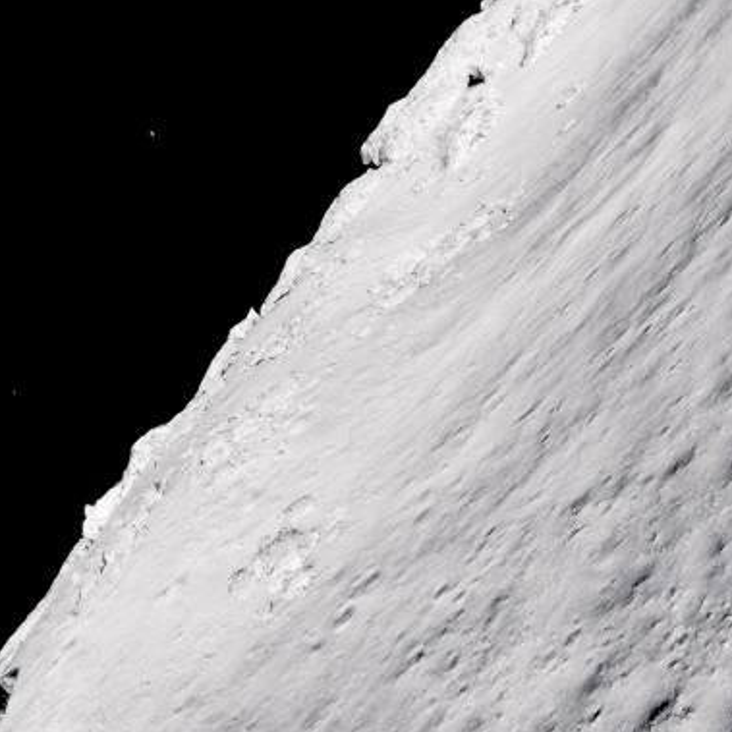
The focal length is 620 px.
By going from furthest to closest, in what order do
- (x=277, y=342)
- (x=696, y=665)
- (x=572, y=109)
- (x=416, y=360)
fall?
(x=572, y=109) → (x=277, y=342) → (x=416, y=360) → (x=696, y=665)

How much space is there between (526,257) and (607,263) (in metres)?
7.30

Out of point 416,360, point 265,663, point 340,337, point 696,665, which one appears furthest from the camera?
point 340,337

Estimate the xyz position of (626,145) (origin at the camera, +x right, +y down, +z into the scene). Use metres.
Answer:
(10.44, -9.10, 27.05)

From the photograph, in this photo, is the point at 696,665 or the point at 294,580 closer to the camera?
the point at 696,665

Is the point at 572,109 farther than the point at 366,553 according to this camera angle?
Yes

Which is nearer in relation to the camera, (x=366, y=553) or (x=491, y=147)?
(x=366, y=553)

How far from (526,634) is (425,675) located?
2.38m

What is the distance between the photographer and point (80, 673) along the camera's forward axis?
25965 millimetres

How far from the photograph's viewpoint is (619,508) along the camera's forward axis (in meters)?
11.2

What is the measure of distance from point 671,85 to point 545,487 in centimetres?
2274

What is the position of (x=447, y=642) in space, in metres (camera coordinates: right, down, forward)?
(1.43, 5.18, 12.15)

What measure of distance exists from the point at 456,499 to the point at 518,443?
210 centimetres

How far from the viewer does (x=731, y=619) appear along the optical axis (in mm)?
8074

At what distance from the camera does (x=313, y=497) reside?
75.8 feet

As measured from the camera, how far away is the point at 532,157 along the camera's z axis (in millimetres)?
41522

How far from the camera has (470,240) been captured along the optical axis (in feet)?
115

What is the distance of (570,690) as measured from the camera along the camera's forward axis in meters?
9.17

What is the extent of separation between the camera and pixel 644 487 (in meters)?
11.1

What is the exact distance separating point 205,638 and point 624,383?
15644 millimetres

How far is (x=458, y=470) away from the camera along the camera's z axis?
17467 millimetres

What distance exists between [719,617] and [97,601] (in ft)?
98.7

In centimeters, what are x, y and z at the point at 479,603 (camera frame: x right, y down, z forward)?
(204, 446, 1225)
